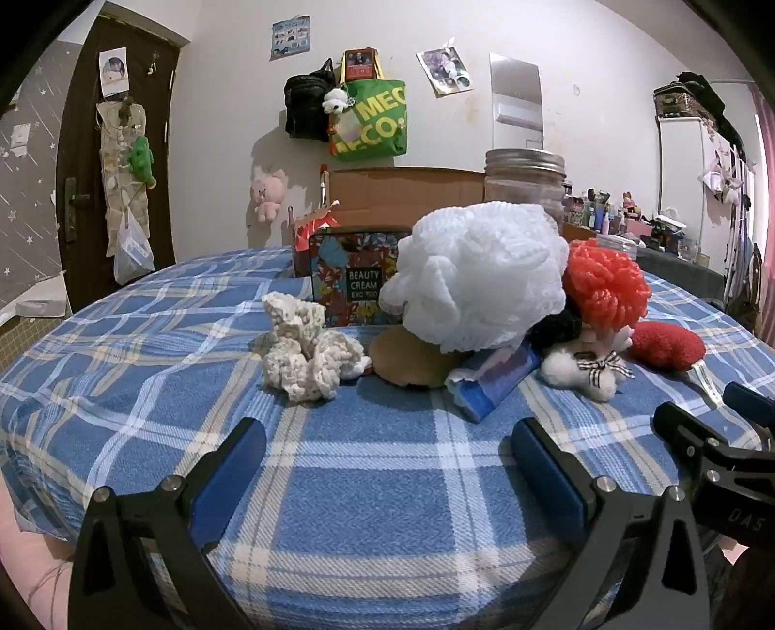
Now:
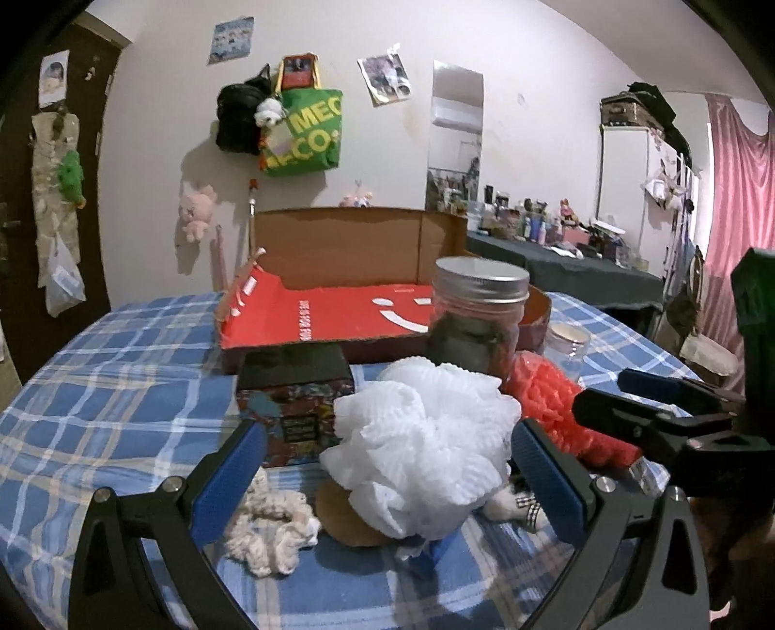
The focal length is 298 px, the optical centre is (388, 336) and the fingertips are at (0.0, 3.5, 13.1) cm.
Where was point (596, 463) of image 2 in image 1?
[654, 359]
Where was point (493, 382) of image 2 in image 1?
[538, 207]
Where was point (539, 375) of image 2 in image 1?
[585, 247]
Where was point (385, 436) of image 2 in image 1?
[441, 231]
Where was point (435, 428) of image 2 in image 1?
[486, 219]
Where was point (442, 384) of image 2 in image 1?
[491, 207]
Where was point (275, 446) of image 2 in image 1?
[337, 305]
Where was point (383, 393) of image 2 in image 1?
[439, 214]
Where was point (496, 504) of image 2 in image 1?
[555, 365]
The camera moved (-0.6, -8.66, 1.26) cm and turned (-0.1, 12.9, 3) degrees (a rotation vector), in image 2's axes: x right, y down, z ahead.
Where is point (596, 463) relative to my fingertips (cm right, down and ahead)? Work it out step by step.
Same point in image 1: (654, 359)
Lens distortion: too large to triangulate
Estimated depth ≈ 16.6 cm
Right of the camera ≈ 15.4 cm
Down from the camera ≈ 9.4 cm
From the fingertips = (right, down, depth) − fingertips = (15.4, 9.4, 16.6) − (0.0, 3.5, 13.1) = (15.4, 5.9, 3.5) cm
Between the fingers? no
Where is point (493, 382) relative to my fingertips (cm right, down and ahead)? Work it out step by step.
Same point in image 1: (538, 207)
Lens distortion: too large to triangulate
Estimated depth ≈ 12.8 cm
Right of the camera ≈ 4.8 cm
Down from the camera ≈ 2.1 cm
From the fingertips = (right, down, depth) − fingertips = (4.8, 2.1, 12.8) − (0.0, 3.5, 13.1) = (4.8, -1.4, -0.3) cm
Between the fingers? maybe
